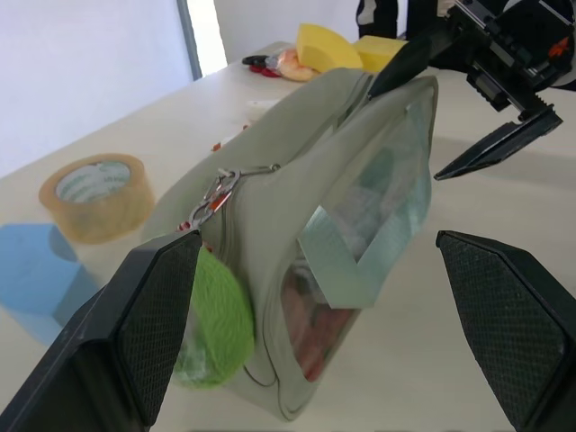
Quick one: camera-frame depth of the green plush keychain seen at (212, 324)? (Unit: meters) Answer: 0.140 meters
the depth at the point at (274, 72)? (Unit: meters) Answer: 0.662 meters
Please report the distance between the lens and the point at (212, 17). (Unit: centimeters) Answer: 82.3 centimeters
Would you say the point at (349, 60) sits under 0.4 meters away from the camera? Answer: No
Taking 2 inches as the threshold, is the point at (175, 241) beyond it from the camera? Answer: Yes
